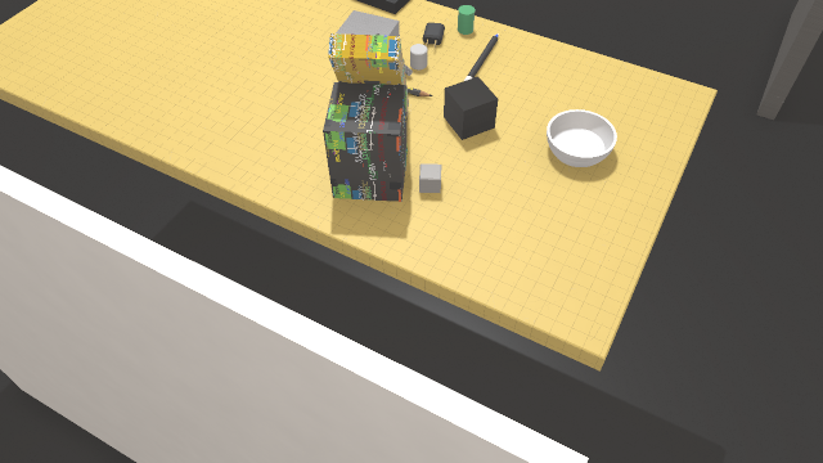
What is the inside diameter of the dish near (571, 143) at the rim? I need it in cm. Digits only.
8.6
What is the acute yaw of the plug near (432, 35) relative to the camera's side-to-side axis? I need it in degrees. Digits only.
80
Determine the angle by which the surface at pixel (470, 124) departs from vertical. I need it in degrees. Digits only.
0
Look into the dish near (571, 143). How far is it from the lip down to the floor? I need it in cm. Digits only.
2.4
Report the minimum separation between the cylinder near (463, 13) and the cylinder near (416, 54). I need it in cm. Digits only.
9.2
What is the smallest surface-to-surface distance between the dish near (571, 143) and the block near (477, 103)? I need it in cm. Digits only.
7.3
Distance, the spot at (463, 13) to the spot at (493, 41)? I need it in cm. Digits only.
6.5
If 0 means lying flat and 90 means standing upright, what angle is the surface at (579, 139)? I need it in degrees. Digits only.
0
